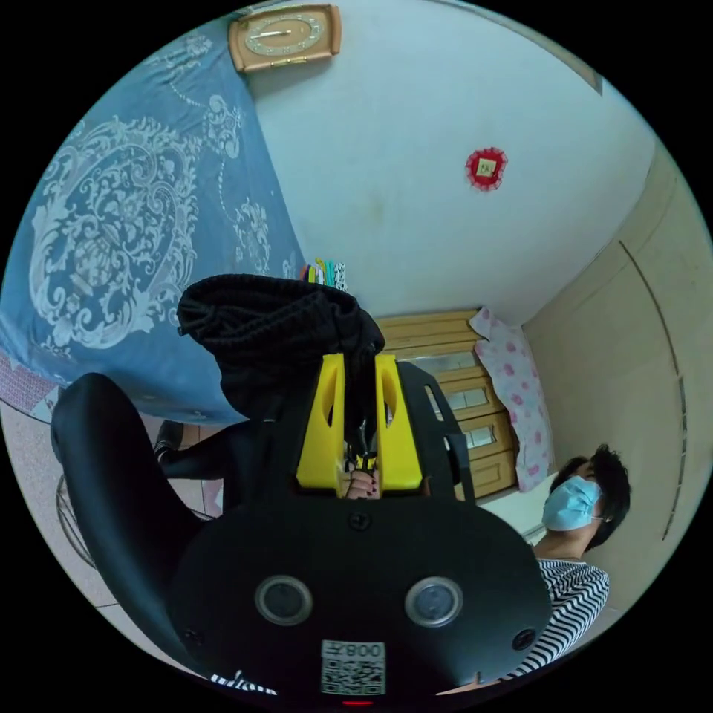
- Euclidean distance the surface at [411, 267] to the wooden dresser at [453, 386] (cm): 147
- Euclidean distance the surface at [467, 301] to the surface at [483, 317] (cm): 34
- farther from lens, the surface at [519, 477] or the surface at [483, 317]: surface at [483, 317]
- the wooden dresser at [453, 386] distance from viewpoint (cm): 239
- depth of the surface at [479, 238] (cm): 155
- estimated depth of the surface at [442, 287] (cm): 223
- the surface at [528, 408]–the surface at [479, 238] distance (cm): 216
